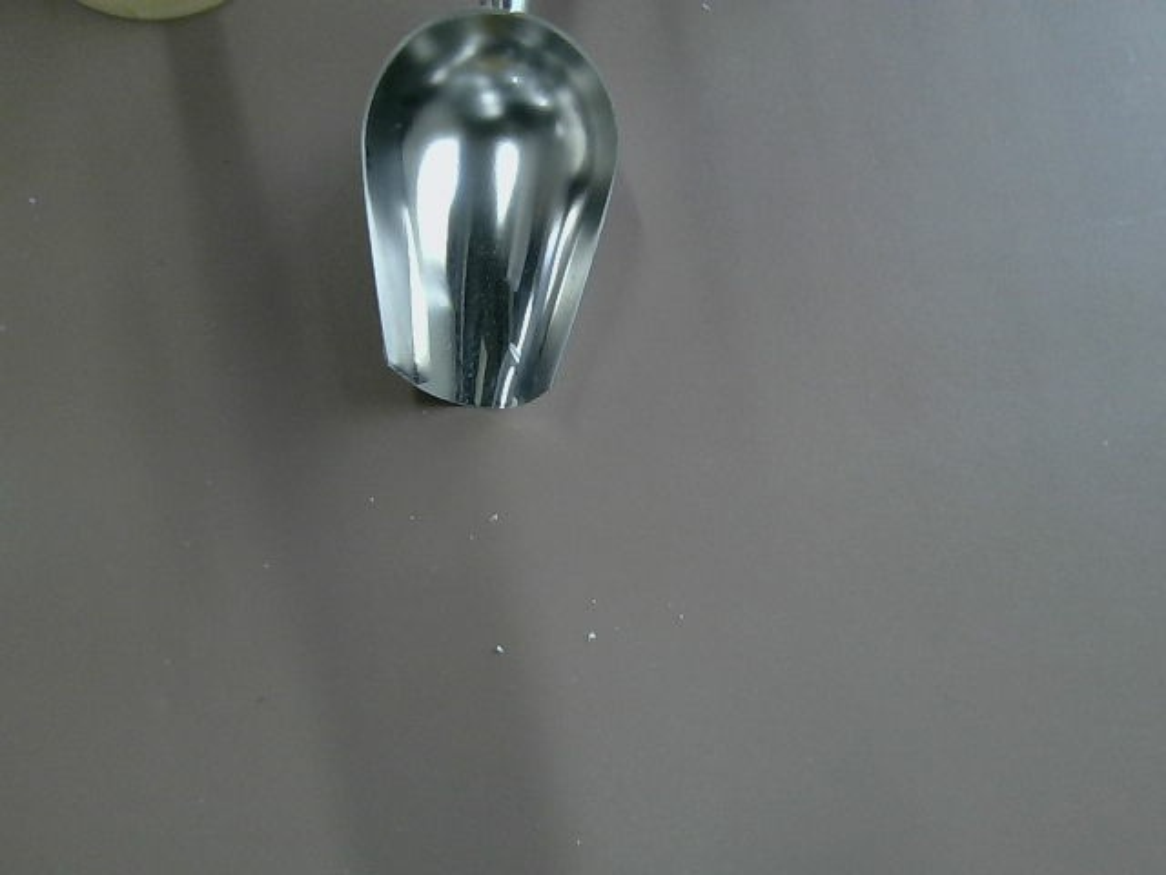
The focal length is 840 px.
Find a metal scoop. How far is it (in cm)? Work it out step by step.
Location: (487, 203)
Opposite edges: (365, 204), (609, 204)
Size in the image = 609 - 365 = 244 px
Real size ≈ 9.3 cm
Depth = focal length × real size / size in the image = 840 × 9.3 / 244 = 32.0 cm
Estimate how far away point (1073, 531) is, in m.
0.337
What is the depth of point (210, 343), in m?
0.362
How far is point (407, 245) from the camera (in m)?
0.326
